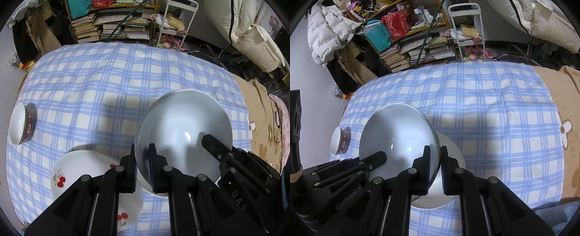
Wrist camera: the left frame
Q: distance between the big white bowl seen at x=183, y=131 and the point at x=107, y=57 in cm? No need to be exact. Spell it out. twenty-eight centimetres
Tell me the distance from the camera to the point at x=217, y=103. Measure in cm. No need to be exact. Spell it out. eleven centimetres
Report the depth value at the cherry plate seen at x=87, y=168. Measure in cm. No need to be exact. Spell it out. eighteen centimetres
For the big white bowl seen at x=183, y=131 and the point at x=171, y=186, which is farther from the camera? the big white bowl seen at x=183, y=131
quick q: the point at x=158, y=205 under 34 centimetres from the cam? Return a boolean. true
As seen in the photo, which lies farther from the camera: the point at x=59, y=167 or the point at x=107, y=57? the point at x=107, y=57
